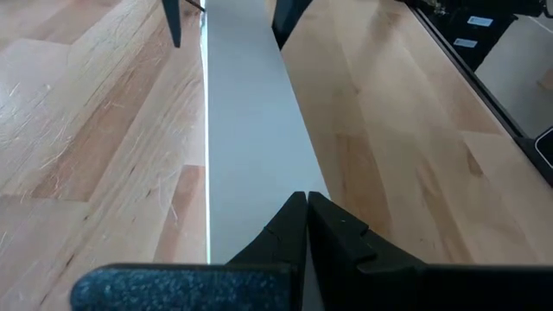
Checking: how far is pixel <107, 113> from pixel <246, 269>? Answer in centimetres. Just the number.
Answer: 26.7
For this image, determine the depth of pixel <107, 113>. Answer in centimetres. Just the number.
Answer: 24.9
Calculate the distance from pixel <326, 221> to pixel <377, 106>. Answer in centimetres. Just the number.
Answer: 26.0
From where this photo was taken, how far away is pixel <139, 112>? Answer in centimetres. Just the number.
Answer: 25.6
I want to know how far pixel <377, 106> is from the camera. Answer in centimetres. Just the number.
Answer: 30.8
